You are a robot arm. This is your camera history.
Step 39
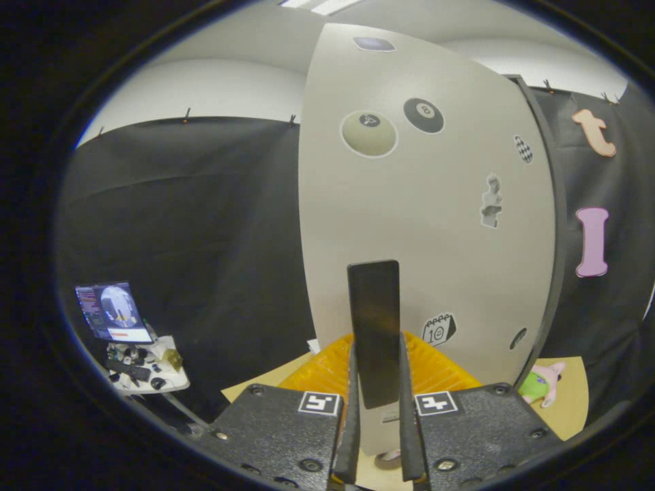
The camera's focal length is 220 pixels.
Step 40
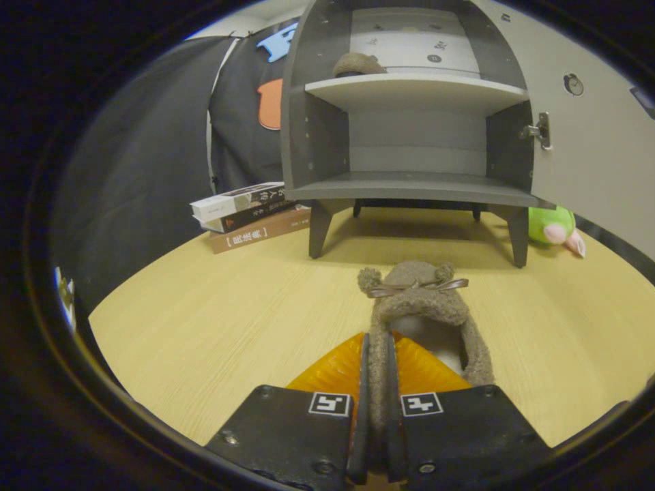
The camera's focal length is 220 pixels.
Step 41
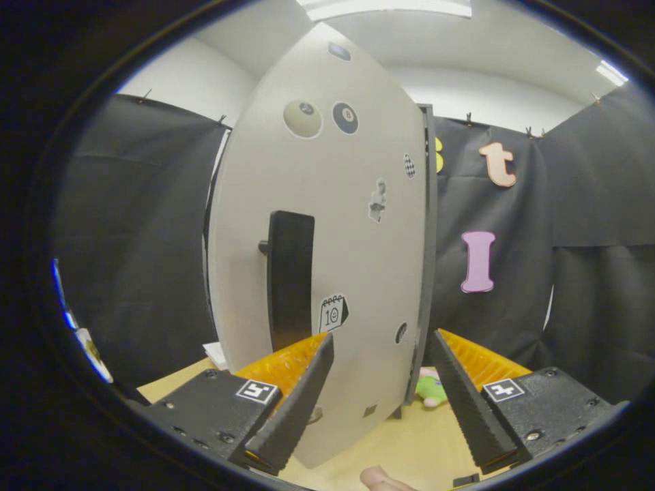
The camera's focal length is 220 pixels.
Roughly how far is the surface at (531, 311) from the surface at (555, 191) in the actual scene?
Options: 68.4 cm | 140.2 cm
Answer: 68.4 cm
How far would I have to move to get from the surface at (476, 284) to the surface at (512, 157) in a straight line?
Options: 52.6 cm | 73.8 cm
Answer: 73.8 cm
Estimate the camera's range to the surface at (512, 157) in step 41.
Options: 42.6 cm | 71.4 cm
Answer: 71.4 cm
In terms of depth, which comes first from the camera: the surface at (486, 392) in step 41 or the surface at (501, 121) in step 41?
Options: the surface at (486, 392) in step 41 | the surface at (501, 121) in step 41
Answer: the surface at (486, 392) in step 41
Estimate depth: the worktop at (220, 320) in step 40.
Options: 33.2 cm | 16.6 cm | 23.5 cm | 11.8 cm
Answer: 23.5 cm
